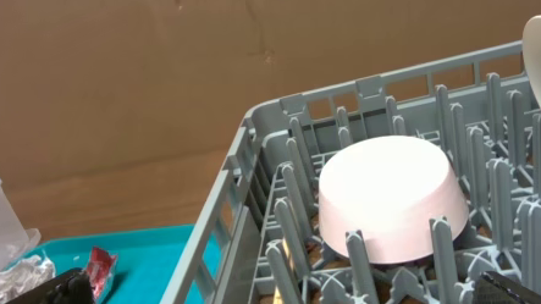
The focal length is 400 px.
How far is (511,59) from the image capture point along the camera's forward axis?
43.1cm

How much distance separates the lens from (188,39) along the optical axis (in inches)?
23.51

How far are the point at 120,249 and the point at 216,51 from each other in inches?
12.18

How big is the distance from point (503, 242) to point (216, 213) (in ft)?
0.72

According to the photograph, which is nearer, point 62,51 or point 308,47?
point 308,47

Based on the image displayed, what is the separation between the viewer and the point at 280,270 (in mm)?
264

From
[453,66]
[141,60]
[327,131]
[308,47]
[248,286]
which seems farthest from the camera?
[141,60]

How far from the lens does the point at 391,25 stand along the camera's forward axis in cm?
53.7

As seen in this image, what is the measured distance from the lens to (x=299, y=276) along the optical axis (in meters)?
0.33

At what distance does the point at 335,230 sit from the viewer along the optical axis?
293mm

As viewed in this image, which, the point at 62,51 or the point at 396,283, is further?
the point at 62,51

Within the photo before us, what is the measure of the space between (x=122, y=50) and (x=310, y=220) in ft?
1.36

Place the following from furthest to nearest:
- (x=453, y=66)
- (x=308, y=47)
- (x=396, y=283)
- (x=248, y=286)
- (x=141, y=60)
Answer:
1. (x=141, y=60)
2. (x=308, y=47)
3. (x=453, y=66)
4. (x=248, y=286)
5. (x=396, y=283)

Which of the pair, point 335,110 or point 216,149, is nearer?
point 335,110

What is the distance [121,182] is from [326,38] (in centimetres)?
40.9

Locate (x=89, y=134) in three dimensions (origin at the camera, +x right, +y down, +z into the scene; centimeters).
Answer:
(-31.9, -3.0, 70.8)

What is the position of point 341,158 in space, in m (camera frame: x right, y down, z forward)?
(0.060, 0.005, 0.330)

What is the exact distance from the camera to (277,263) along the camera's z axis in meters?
0.26

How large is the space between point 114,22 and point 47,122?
0.792 feet

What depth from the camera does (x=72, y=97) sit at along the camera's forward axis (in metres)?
0.68

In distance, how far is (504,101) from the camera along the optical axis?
431mm

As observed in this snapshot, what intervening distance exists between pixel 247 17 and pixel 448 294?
1.474 ft

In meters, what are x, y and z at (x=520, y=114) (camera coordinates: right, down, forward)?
(0.235, -0.035, 0.362)
